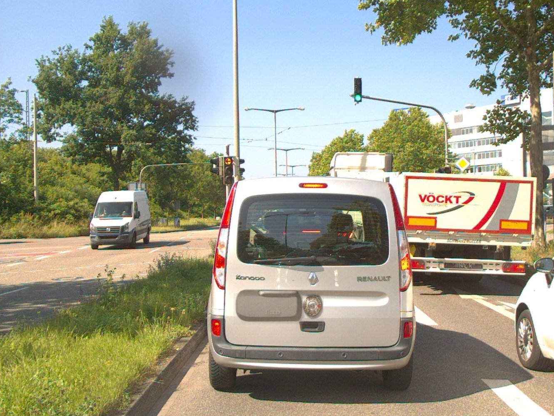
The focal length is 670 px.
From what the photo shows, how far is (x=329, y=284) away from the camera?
5.32 m

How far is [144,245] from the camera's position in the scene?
111ft

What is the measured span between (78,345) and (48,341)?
284mm

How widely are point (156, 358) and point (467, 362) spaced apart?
3.14 metres

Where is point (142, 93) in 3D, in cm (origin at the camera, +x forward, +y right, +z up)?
(7237, -1430, 1167)

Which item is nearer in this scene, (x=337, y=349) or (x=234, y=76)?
(x=337, y=349)

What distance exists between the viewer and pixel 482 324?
9.33 meters

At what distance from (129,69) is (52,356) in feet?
218

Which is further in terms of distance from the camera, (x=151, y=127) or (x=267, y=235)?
(x=151, y=127)

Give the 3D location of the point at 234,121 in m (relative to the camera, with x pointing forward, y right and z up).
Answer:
(23.95, -1.51, 2.92)

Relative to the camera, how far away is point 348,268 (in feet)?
17.4

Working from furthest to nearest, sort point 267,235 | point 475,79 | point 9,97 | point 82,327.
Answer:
point 9,97
point 475,79
point 82,327
point 267,235

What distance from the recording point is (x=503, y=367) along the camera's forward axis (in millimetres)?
6636

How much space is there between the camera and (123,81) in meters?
71.5

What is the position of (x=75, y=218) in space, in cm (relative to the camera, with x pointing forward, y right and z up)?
(4927, -1464, -76)

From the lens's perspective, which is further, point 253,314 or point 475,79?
point 475,79

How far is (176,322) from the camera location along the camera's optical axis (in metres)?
7.99

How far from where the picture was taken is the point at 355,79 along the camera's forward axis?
2380 centimetres

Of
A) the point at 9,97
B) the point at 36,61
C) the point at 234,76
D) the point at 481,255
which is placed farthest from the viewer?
the point at 36,61

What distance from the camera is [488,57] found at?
64.3ft

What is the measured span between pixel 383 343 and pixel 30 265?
66.6 ft

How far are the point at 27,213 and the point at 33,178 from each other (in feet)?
35.1

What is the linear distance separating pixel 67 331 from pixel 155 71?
6820 cm
